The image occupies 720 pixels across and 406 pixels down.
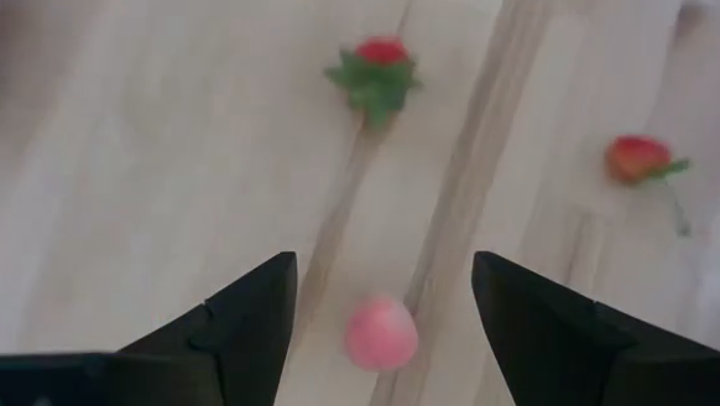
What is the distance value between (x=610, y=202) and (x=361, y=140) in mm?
130

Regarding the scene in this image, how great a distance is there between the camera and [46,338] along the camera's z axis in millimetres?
173

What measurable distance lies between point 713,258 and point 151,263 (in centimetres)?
27.6

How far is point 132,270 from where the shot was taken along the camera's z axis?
180mm

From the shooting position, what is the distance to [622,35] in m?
0.219

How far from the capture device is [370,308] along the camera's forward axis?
167mm

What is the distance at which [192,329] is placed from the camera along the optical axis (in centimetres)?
6.4

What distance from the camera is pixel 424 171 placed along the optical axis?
0.198 m

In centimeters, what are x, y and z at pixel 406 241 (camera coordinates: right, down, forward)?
(2.2, 1.9, 19.2)

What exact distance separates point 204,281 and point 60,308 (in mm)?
64

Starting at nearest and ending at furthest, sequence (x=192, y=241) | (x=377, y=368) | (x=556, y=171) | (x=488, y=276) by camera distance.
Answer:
(x=488, y=276) → (x=377, y=368) → (x=192, y=241) → (x=556, y=171)

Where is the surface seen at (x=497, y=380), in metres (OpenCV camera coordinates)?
(0.064, 0.083, 0.187)

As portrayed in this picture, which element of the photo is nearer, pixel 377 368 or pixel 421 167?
pixel 377 368

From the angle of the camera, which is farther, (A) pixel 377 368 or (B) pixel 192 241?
(B) pixel 192 241

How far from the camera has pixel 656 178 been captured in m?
0.207

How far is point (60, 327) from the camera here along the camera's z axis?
174 millimetres

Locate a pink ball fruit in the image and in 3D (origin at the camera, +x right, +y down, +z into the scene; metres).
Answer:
(382, 333), at (0.009, 0.052, 0.159)

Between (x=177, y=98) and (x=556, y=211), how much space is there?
19.5 cm
